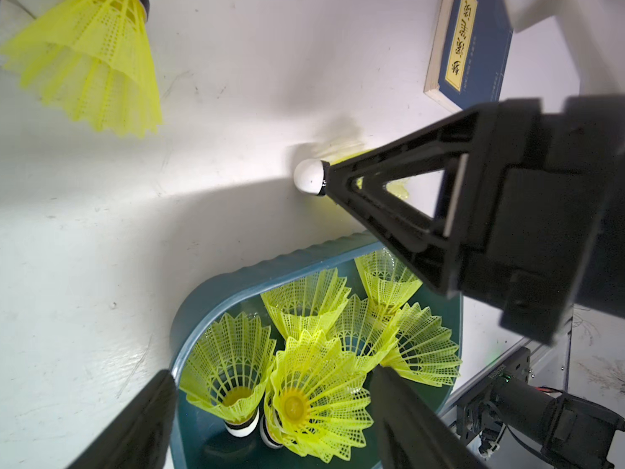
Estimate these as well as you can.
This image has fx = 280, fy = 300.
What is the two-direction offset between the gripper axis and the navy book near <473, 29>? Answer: right: 209 millimeters, up: 124 millimeters
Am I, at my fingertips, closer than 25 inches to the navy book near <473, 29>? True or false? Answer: true
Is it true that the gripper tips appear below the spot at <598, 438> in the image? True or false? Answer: false
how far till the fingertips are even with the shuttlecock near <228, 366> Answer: about 68 millimeters
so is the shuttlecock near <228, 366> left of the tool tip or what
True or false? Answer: true
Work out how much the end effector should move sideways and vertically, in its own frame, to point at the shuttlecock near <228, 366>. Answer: left: 34 millimeters, down: 82 millimeters
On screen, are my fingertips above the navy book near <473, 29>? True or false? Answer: false
